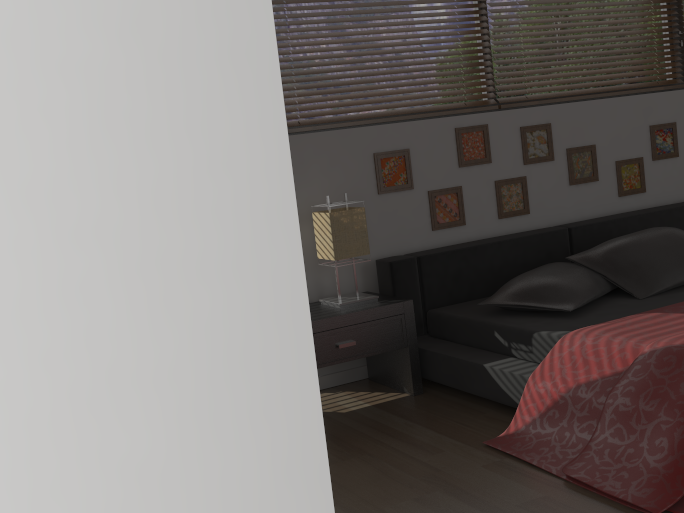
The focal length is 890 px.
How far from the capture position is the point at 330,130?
4505mm

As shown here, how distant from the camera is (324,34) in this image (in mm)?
4431

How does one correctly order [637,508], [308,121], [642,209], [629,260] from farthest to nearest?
[642,209] > [308,121] > [629,260] > [637,508]

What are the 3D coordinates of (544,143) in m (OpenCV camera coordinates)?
(1.07, -0.60, 4.75)

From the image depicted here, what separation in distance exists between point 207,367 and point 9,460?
0.34 feet

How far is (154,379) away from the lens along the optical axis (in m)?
0.43

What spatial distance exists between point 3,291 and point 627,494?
8.27 feet

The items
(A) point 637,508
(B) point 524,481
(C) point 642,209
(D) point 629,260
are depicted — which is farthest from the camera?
(C) point 642,209

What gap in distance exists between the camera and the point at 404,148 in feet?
14.3

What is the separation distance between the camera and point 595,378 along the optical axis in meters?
3.09

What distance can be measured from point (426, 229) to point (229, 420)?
402 centimetres

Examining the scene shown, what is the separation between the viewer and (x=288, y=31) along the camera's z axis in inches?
173

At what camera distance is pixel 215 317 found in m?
0.45

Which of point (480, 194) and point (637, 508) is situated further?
point (480, 194)

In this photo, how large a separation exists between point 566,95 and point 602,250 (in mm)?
1347

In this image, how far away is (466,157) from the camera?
453 cm

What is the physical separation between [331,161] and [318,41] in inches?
26.9

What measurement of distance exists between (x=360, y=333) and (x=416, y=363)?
0.31 m

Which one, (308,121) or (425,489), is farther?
(308,121)

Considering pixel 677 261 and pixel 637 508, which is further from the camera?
pixel 677 261

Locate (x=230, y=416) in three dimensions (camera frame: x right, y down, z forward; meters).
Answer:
(-0.06, 0.08, 0.45)

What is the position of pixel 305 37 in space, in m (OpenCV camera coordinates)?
(-0.18, -1.09, 4.37)

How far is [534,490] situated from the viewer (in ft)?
9.18
